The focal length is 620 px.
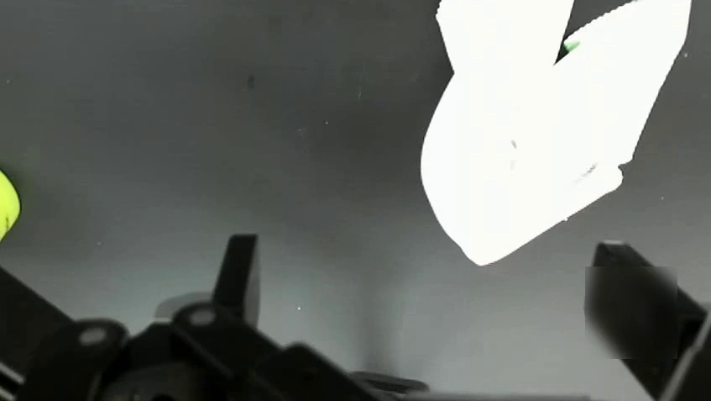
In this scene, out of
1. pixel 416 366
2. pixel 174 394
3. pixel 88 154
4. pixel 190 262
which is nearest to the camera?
pixel 174 394

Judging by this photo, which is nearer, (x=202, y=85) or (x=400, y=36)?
(x=400, y=36)

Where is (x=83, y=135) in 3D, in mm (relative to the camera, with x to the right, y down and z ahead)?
(-190, -45, 416)

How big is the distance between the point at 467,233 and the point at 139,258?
293mm

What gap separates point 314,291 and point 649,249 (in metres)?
0.241

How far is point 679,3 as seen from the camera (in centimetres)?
31.7

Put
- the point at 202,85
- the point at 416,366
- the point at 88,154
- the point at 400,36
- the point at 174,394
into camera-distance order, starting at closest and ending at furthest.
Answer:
the point at 174,394 → the point at 400,36 → the point at 202,85 → the point at 88,154 → the point at 416,366

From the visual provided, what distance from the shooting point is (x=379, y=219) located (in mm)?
435

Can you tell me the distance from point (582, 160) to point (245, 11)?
208mm

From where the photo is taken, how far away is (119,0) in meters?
0.348

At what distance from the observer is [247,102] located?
1.259 feet

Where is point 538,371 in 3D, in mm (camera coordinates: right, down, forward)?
(151, 142, 527)

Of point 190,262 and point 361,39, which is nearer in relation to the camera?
point 361,39

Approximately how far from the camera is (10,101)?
405 millimetres

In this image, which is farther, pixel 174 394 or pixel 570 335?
pixel 570 335

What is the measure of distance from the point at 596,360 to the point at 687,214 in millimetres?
158

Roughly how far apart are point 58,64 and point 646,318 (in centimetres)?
36.7

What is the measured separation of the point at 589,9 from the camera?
32.6 cm

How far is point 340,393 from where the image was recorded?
0.088m

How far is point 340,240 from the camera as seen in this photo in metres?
0.453

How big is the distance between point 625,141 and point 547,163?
8.7cm

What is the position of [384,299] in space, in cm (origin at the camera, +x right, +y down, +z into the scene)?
(2.2, 7.8, 49.0)

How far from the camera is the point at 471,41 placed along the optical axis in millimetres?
340
